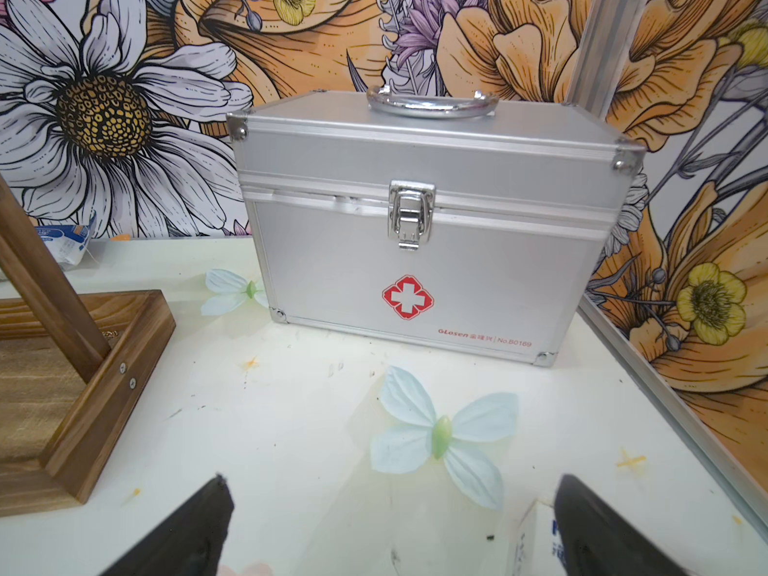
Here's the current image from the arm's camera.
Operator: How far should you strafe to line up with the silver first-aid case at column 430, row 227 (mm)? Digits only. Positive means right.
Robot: 25
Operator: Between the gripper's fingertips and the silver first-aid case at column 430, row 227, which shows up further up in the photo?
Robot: the silver first-aid case at column 430, row 227
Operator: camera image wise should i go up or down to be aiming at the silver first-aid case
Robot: up
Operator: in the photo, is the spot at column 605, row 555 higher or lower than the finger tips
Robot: lower
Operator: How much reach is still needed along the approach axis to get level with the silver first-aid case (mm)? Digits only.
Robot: 162
